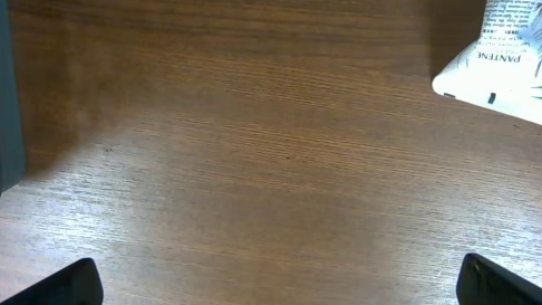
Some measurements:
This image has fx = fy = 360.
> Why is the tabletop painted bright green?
The tabletop isn't green; it's brown with a wood grain.
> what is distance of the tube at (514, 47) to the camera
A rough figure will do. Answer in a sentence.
The tube at (514, 47) sits about 7 inches away.
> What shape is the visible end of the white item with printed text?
It is wide and flat with a mostly straight edge and a rounded corner.
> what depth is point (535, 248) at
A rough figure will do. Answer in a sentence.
The camera is 11 inches from point (535, 248).
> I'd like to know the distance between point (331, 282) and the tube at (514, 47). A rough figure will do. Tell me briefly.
9 inches
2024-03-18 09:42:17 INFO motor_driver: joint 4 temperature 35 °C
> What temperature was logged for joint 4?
The logged temperature for joint 4 was 35 °C.
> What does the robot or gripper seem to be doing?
Possibly picking up or moving tabletop items
